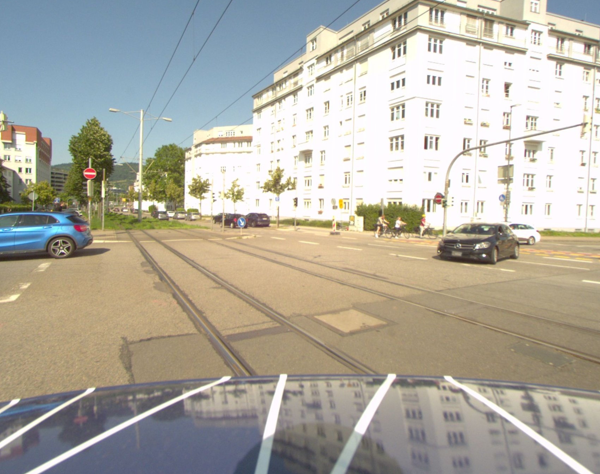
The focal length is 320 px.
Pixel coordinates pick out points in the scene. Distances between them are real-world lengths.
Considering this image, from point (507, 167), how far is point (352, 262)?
2103 cm

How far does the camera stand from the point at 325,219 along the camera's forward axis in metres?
37.5

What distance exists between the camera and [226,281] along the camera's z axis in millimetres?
7531

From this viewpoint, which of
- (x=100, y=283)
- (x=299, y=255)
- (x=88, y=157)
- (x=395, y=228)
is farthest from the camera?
(x=88, y=157)

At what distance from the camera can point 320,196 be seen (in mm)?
38027

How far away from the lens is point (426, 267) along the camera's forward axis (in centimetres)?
1094

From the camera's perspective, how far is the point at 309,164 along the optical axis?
42404 mm

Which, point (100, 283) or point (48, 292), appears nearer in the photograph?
point (48, 292)

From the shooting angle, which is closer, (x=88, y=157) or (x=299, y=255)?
(x=299, y=255)

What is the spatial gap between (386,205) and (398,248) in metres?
13.3

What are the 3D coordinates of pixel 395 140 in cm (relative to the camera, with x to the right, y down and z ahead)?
(870, -889, 2928)

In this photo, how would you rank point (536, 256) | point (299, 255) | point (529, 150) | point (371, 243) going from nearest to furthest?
1. point (299, 255)
2. point (536, 256)
3. point (371, 243)
4. point (529, 150)

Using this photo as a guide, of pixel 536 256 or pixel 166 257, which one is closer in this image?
pixel 166 257

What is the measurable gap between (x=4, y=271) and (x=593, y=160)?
48166 millimetres

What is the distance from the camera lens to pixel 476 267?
11.5 m

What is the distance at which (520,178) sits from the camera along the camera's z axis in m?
31.7

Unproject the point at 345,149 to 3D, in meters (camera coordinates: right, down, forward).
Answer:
(4.83, -9.52, 34.38)

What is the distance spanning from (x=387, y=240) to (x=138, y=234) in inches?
668

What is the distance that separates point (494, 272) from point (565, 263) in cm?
569

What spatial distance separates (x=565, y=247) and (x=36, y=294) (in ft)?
92.6

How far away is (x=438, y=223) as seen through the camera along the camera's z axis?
2916 cm

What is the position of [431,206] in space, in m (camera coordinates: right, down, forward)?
(11.54, -2.77, 28.89)

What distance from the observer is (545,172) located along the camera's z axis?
3270cm
